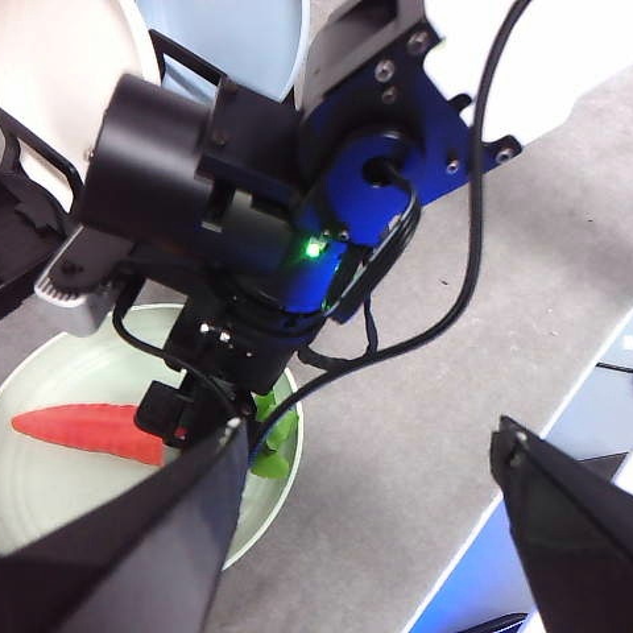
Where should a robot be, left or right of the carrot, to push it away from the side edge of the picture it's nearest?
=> Left.
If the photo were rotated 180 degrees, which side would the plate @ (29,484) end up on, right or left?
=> Right.
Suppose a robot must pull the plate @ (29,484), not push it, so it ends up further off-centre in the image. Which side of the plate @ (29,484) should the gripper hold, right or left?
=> Left.
